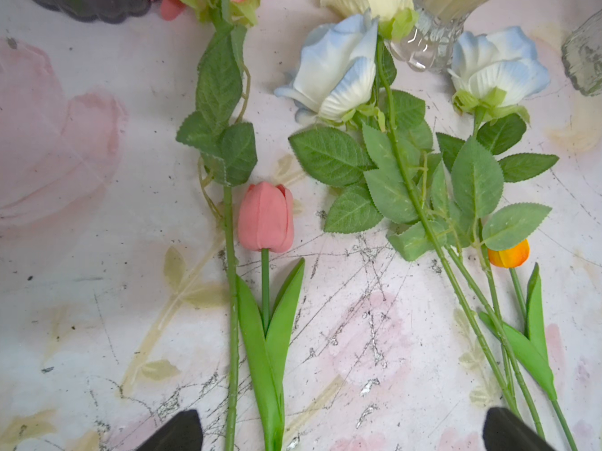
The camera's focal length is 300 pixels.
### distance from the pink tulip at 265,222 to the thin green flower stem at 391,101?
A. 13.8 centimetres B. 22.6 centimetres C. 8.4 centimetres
A. 13.8 centimetres

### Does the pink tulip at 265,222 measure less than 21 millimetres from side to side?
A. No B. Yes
A. No

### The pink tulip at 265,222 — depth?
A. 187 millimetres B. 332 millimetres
A. 187 millimetres

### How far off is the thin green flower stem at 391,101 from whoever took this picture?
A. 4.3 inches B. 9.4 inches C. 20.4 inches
B. 9.4 inches

